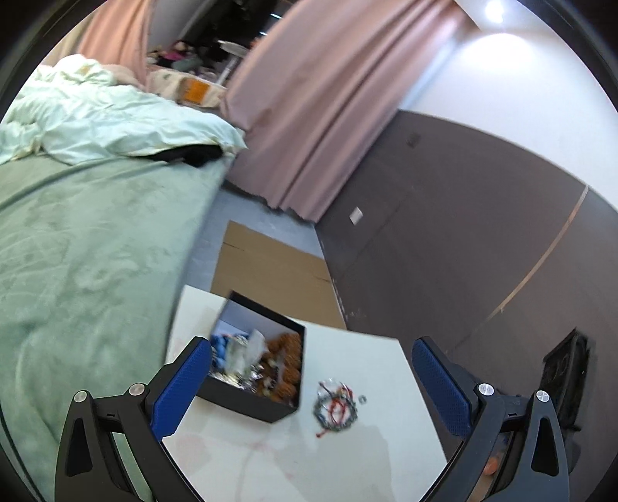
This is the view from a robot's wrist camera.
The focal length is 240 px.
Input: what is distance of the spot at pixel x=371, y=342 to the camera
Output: 43.0 cm
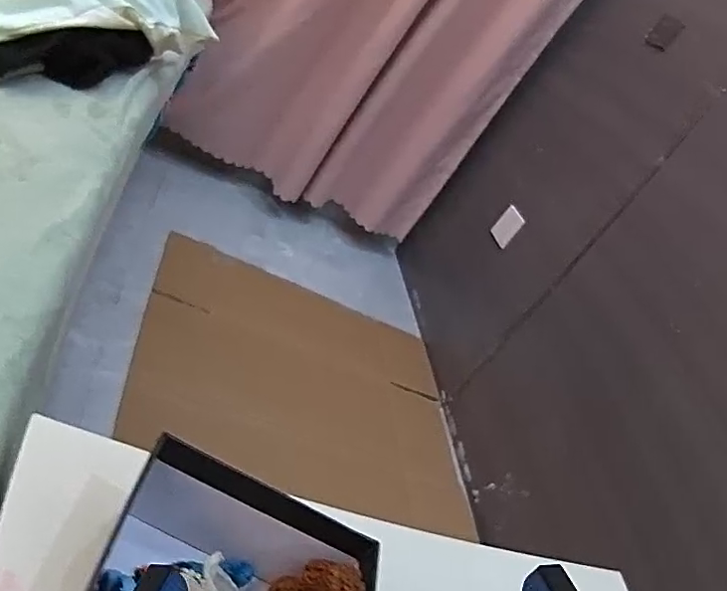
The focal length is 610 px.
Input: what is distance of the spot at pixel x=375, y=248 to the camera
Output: 182.6 cm
